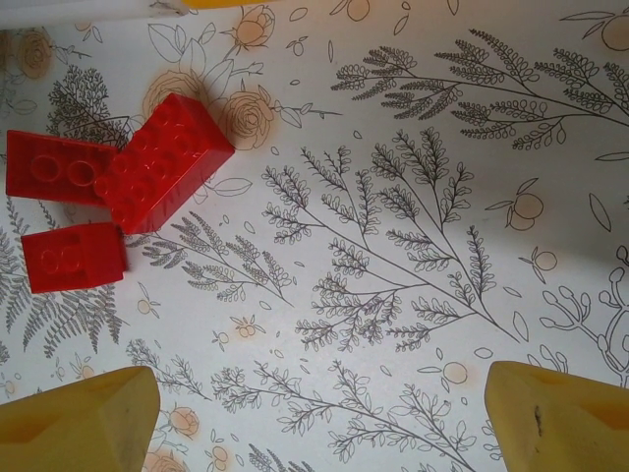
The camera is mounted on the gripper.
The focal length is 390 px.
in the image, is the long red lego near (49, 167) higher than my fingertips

Yes.

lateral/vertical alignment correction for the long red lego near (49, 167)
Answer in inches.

The move is 5.3in to the left and 0.9in up.

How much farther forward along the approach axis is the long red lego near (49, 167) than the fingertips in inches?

Roughly 4.6in.

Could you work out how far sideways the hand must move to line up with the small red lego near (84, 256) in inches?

It comes to 4.7in to the left.

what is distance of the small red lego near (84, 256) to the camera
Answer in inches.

Depth: 7.6in.

